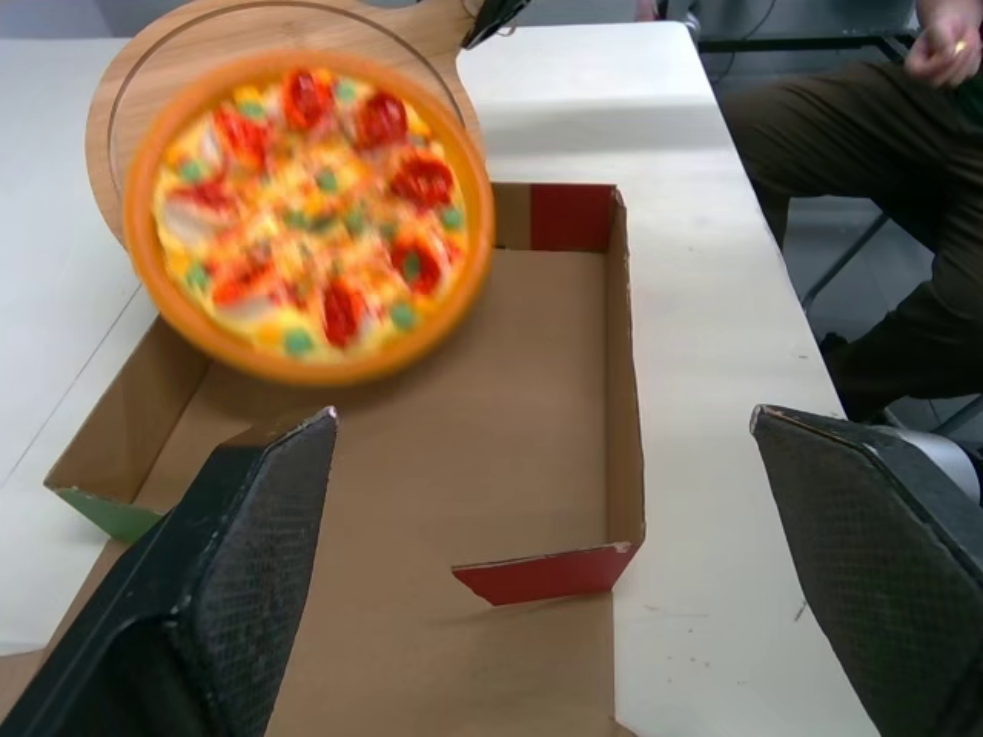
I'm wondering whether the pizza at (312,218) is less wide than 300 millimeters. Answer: Yes
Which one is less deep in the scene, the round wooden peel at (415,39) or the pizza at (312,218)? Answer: The pizza
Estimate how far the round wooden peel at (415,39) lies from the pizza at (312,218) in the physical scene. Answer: 13.0 centimeters
